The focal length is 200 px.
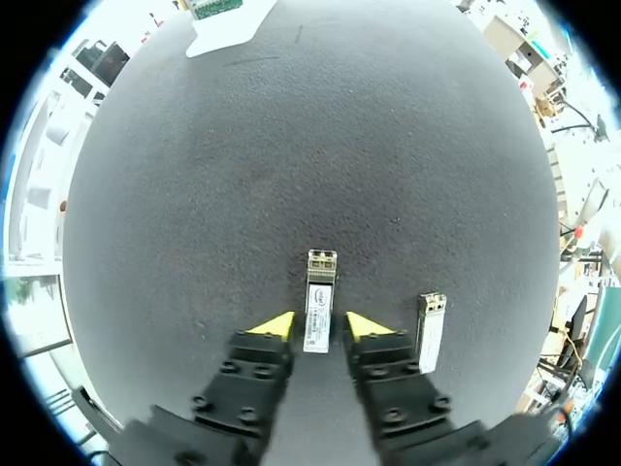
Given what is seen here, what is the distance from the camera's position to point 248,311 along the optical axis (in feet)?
0.344

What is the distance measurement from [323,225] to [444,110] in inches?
5.39

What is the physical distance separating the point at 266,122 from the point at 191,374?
0.596ft

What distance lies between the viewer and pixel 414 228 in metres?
0.109

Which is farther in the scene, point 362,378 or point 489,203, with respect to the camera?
point 489,203

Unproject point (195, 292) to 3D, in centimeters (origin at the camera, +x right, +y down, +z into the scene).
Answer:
(-7.6, 3.4, 10.5)

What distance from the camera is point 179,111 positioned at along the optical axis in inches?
4.52

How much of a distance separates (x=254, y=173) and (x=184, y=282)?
0.265 ft

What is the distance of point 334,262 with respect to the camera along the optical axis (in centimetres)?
10.0

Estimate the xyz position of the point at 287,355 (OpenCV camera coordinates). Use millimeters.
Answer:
(-14, 50, 75)

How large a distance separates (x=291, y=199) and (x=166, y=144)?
115 mm

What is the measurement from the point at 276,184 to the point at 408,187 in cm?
7.7

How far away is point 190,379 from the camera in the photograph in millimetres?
99

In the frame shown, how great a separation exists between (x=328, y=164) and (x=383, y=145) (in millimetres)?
38

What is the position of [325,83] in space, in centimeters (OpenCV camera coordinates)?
(0.4, -11.1, 11.7)

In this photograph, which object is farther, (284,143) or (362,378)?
(284,143)

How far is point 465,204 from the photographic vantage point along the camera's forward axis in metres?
0.111

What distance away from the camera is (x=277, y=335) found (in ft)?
0.262

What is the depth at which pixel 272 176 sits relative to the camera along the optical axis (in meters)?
0.111

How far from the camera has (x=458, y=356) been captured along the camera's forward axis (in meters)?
0.102
